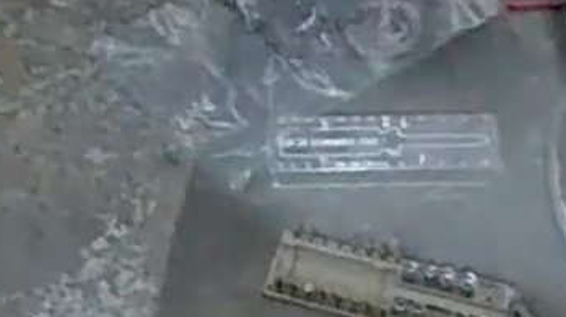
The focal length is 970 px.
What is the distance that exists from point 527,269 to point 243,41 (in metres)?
0.334

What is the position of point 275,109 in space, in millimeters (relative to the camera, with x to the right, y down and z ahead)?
(-5, -41, 835)

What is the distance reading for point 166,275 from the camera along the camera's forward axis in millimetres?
784

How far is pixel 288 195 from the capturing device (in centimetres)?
81.6

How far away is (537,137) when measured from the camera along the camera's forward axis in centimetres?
83.9

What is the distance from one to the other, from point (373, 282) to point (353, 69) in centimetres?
19.6

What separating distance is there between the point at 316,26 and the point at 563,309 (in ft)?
1.095

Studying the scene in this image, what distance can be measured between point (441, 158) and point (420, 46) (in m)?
0.130

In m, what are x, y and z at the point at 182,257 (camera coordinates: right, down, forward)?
(-0.079, 0.080, 0.788)

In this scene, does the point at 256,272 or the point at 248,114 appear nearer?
the point at 256,272

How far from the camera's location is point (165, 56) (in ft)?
2.956

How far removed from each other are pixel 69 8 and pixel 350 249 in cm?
38.2

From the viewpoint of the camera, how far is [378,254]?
2.434ft

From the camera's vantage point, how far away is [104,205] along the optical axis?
2.690 ft

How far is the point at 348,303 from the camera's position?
733mm

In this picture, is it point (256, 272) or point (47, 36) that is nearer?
point (256, 272)

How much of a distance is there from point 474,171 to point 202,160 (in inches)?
9.03

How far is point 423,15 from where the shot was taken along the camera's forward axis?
88.8cm

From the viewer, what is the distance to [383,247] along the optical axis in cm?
76.4

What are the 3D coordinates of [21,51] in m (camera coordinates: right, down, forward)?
(-0.234, -0.096, 0.921)

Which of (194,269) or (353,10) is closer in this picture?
(194,269)

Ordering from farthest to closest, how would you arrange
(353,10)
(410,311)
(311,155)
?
(353,10) > (311,155) > (410,311)

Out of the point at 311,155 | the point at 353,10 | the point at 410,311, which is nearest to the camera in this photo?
the point at 410,311
